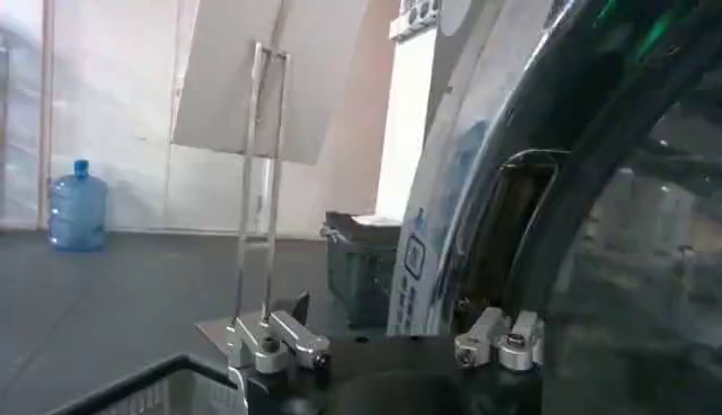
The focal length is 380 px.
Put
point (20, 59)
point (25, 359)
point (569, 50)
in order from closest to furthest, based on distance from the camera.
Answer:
point (569, 50), point (25, 359), point (20, 59)

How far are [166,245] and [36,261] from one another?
70.6cm

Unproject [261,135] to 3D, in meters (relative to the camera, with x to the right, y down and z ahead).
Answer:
(-0.377, -0.285, 1.348)

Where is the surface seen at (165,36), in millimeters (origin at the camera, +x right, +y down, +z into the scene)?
(-1457, -1295, 2690)

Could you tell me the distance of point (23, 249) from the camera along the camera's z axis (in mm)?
2026

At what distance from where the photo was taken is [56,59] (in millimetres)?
2471

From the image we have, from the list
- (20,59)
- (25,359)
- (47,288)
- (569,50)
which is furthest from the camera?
(20,59)

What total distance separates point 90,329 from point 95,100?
203.8 cm

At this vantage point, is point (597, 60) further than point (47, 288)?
No

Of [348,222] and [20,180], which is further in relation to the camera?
[20,180]

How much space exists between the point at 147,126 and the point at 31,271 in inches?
53.42

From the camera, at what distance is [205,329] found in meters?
1.315

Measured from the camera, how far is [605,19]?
148 millimetres

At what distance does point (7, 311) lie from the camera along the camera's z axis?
50.97 inches

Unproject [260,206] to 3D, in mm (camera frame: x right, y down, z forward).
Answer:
(-848, -64, 3001)

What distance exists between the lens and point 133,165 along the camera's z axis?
271.7 cm

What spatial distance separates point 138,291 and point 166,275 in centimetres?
25.5

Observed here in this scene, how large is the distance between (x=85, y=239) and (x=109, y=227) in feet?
1.756

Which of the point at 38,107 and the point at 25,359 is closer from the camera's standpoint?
the point at 25,359

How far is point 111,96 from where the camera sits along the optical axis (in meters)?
2.612

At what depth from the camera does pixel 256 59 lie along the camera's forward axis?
122.6 centimetres

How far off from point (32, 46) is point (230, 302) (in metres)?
2.300

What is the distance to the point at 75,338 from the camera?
3.813ft
